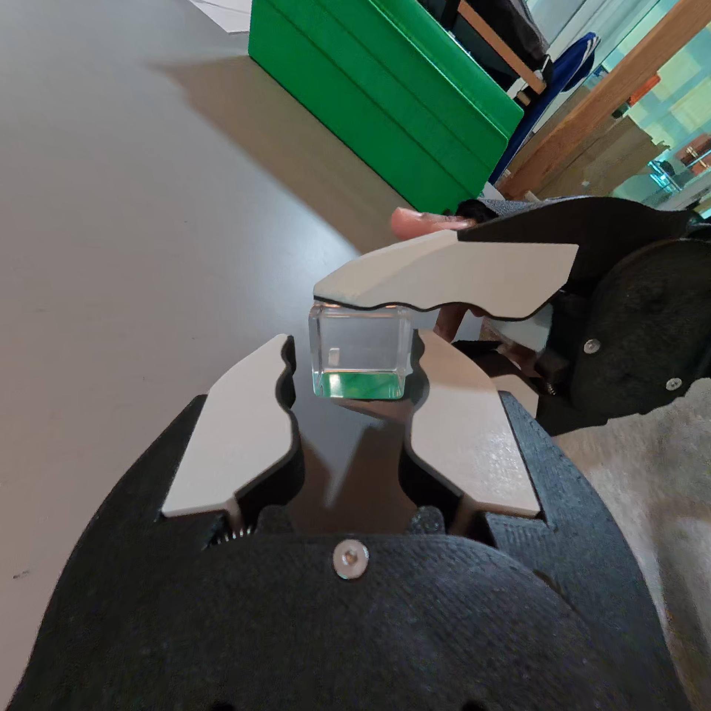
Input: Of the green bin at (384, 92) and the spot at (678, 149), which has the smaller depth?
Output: The green bin at (384, 92).
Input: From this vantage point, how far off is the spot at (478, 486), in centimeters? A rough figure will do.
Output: About 7 centimeters.
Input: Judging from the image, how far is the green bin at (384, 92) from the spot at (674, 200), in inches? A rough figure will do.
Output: About 166 inches.
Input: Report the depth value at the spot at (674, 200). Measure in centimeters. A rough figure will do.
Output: About 288 centimeters.
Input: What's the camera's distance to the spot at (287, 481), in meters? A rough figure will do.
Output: About 0.07 meters.
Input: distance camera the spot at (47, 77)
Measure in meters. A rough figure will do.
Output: About 0.18 meters.
